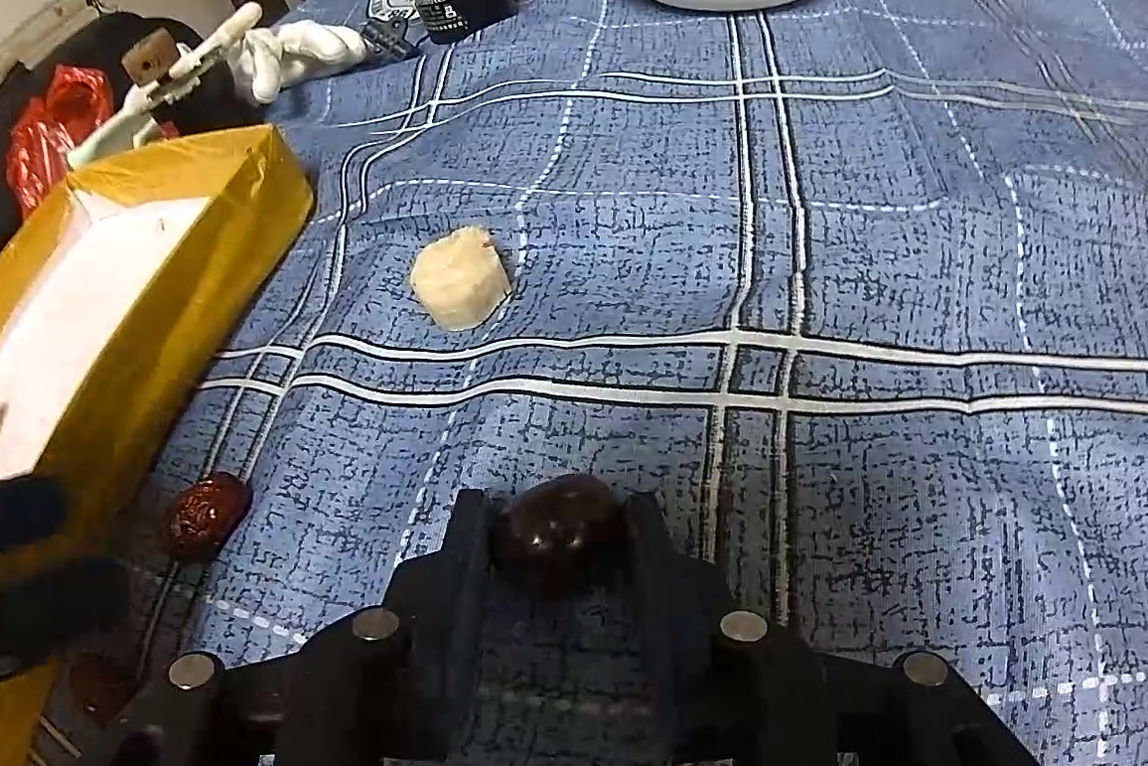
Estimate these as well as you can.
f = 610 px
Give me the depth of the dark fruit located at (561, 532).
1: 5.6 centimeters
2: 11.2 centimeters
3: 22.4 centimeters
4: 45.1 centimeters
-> 2
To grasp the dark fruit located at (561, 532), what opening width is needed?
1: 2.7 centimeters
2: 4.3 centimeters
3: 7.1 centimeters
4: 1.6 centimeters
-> 1
